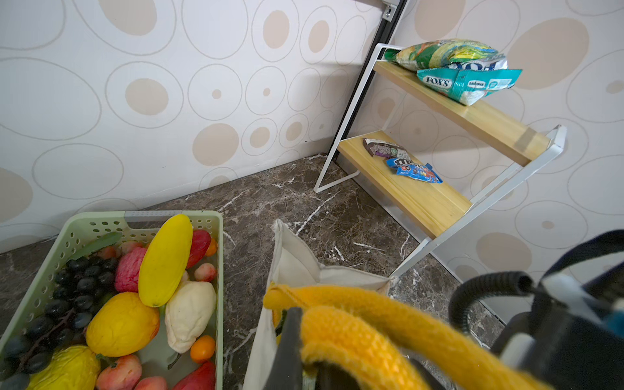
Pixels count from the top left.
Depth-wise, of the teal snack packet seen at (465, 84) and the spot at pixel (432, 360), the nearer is the spot at pixel (432, 360).
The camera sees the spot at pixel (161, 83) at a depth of 347 mm.
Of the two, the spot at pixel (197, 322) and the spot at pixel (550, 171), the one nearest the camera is the spot at pixel (197, 322).
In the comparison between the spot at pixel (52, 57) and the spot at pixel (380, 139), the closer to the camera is the spot at pixel (52, 57).
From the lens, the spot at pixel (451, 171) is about 567 mm away.
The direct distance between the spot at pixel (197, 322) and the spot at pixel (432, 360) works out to 326 mm.
